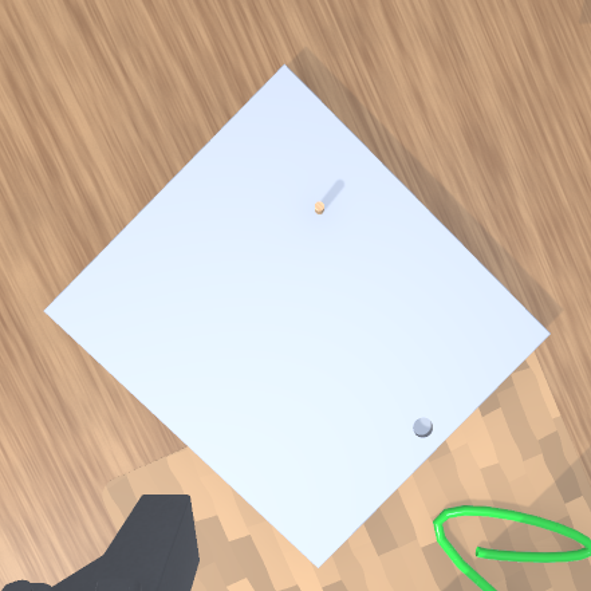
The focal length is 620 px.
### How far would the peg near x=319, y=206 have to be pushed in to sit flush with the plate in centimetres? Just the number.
1.4

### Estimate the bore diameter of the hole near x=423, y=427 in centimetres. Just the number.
1.0

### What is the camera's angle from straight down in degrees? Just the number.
3

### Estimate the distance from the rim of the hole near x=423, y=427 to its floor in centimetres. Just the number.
0.6

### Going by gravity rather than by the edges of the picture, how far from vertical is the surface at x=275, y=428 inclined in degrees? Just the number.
90

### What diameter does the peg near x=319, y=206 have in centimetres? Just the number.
0.5

